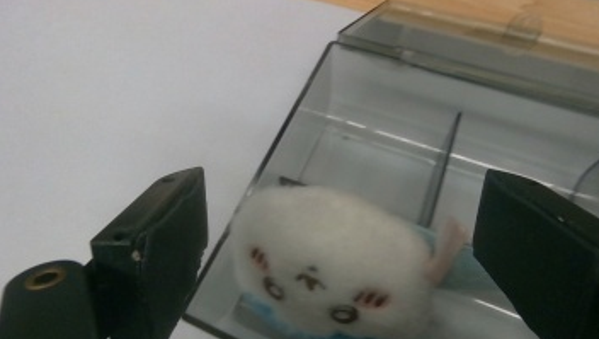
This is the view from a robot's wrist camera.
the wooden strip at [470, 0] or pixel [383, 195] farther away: The wooden strip at [470, 0].
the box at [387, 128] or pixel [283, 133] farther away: The box at [387, 128].
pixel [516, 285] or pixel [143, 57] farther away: Pixel [143, 57].
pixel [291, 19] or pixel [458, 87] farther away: Pixel [291, 19].
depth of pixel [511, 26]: 24 centimetres.
